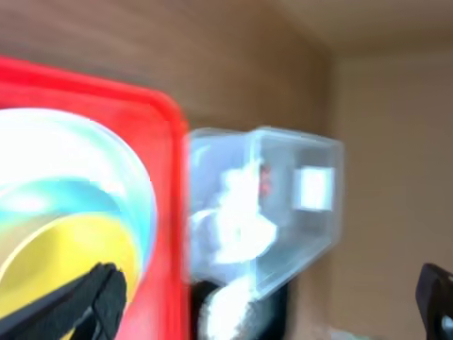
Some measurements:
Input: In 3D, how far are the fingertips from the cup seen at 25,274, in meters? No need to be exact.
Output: 0.13 m
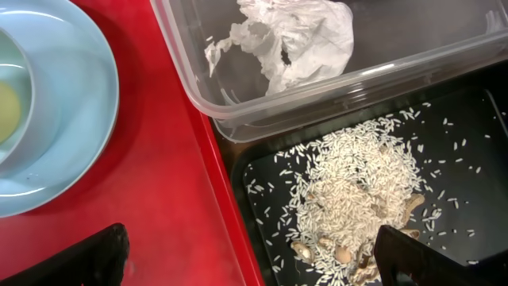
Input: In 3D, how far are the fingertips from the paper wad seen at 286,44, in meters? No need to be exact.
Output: 0.14 m
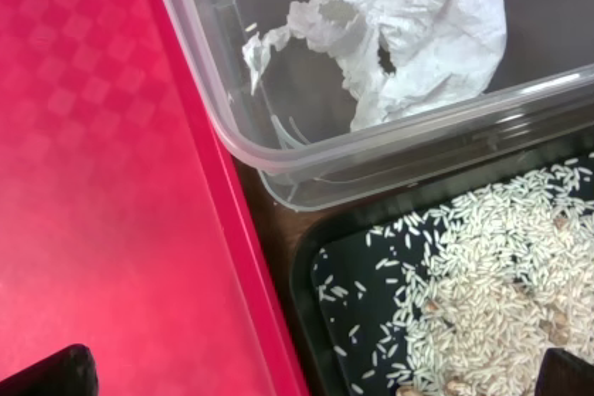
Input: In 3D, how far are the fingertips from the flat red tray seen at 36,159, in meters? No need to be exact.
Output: 0.19 m
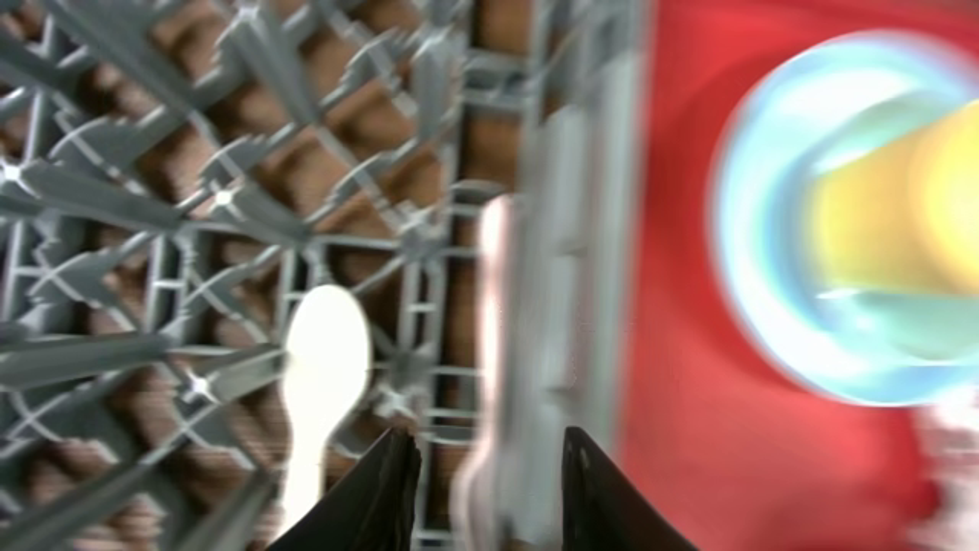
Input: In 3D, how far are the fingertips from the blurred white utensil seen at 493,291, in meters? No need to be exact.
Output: 0.12 m
